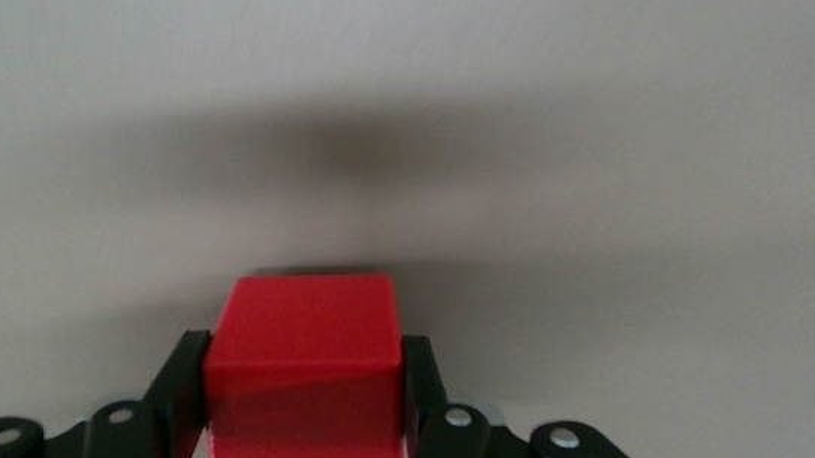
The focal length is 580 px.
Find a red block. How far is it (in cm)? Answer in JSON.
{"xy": [305, 358], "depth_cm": 13.5}
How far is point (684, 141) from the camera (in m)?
0.180
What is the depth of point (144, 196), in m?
0.185
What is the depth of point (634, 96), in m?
0.177
